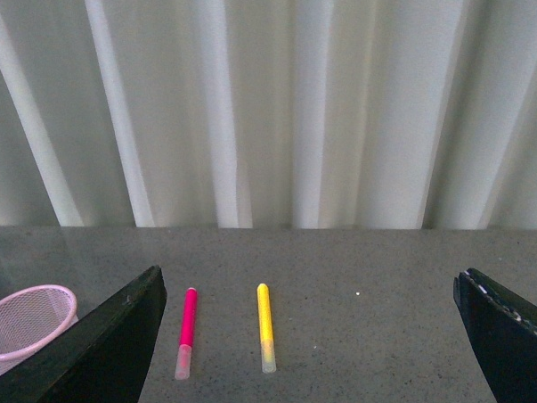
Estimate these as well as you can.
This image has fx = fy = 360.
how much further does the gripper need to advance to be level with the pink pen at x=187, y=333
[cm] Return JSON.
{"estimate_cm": 21.2}

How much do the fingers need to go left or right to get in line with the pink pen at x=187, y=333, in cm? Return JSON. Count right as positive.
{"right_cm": -11.5}

